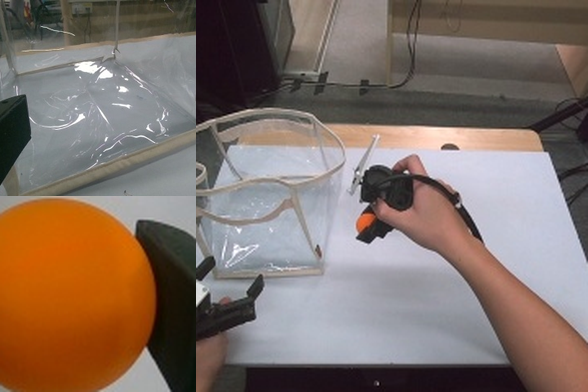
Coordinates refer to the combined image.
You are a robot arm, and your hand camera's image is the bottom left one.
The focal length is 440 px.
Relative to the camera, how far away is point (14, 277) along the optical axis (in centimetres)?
8.6

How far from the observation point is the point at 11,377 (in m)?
0.090

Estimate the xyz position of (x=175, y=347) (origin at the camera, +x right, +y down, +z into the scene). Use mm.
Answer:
(15, 10, 93)

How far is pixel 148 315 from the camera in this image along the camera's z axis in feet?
0.311

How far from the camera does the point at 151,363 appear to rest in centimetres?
23.5

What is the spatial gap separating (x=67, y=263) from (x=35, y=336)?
16mm

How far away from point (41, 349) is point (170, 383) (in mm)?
28

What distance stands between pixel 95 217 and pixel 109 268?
14 millimetres

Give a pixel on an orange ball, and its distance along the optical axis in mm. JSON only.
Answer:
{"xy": [53, 299], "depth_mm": 86}

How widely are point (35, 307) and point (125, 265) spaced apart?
2.1 centimetres

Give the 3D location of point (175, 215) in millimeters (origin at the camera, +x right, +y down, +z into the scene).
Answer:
(39, -42, 239)

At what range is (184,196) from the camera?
24.0 centimetres

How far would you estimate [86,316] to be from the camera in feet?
0.284

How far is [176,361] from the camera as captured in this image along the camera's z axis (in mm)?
91

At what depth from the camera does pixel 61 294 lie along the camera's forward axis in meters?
0.086
